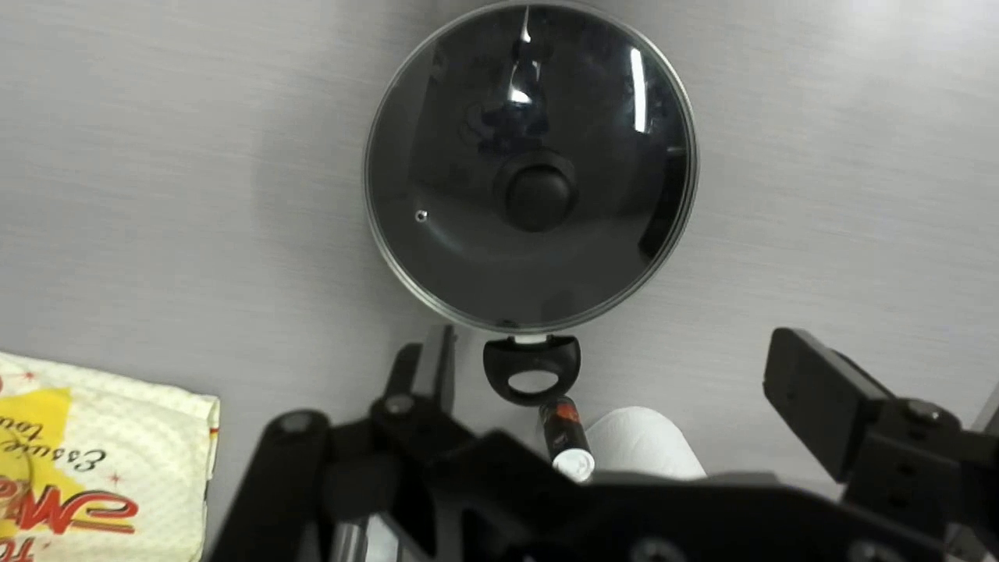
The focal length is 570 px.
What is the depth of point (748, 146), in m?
0.538
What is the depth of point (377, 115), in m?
0.414
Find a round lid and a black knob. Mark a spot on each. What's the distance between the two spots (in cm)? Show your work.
Round lid: at (532, 157), depth ≈ 41.7 cm
Black knob: at (539, 190), depth ≈ 39.8 cm
Offset in the image plane ≈ 2.7 cm
Depth offset = 41.7 - 39.8 = 1.9 cm
Total distance = sqrt(offset in the image plane^2 + depth offset^2) = sqrt(2.7^2 + 1.9^2) = 3.3 cm
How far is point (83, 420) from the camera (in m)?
0.630
